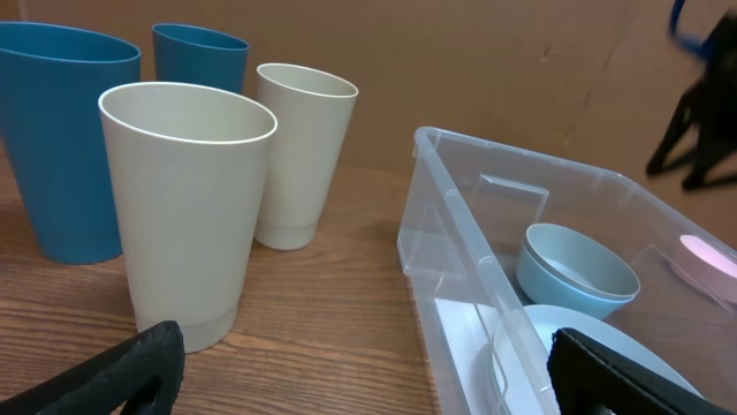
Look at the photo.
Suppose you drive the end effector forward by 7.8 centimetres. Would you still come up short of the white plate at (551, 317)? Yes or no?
Yes.
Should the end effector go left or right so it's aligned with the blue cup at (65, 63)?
left
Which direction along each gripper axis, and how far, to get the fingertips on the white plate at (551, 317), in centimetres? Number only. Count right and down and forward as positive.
[+16.6, +16.8, +19.3]
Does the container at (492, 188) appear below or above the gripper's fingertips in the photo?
Above.
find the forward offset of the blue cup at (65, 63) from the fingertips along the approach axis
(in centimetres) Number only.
16.5
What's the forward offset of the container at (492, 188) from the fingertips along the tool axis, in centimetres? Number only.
33.3
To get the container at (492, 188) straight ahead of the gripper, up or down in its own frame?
down
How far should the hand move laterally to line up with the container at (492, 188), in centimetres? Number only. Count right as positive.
+14.3
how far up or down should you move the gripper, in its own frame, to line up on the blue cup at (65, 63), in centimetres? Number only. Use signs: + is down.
-5.3
